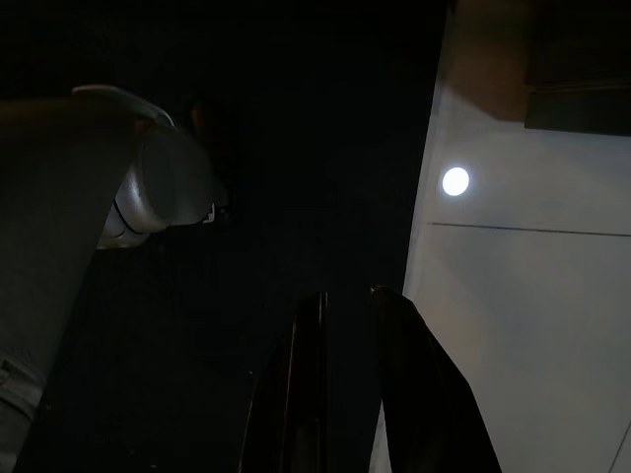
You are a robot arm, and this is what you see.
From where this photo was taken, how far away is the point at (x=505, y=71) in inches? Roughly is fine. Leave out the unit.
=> 23
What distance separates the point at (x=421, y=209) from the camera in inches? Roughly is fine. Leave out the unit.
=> 25
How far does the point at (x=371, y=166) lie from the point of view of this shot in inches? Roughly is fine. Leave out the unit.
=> 25
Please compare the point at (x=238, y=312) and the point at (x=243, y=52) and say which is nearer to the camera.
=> point at (x=243, y=52)
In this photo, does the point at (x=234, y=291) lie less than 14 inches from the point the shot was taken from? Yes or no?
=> No
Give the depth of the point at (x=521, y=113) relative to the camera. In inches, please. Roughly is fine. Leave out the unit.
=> 24
